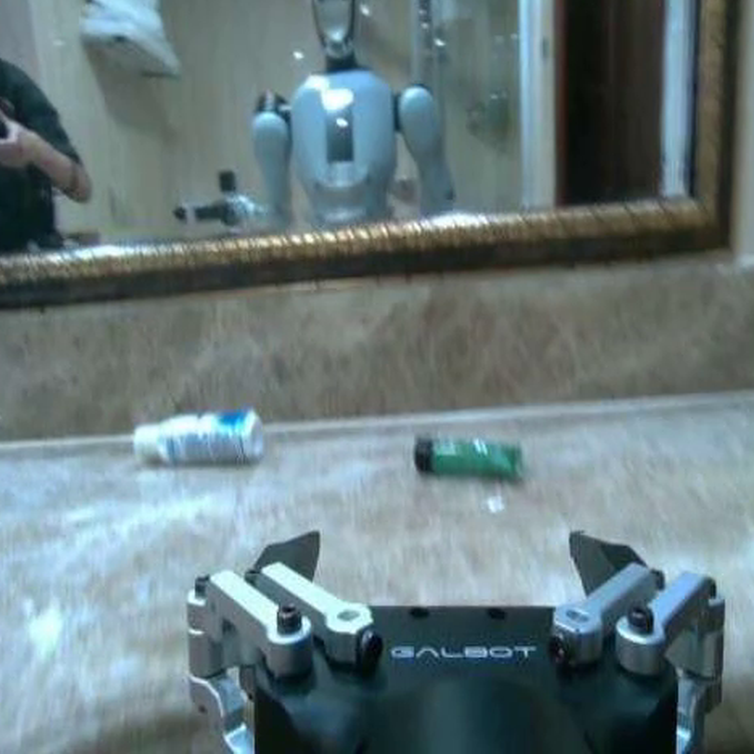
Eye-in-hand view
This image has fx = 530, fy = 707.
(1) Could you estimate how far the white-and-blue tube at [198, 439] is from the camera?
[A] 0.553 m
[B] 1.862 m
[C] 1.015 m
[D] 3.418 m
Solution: A
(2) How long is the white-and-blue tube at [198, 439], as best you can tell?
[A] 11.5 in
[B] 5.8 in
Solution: B
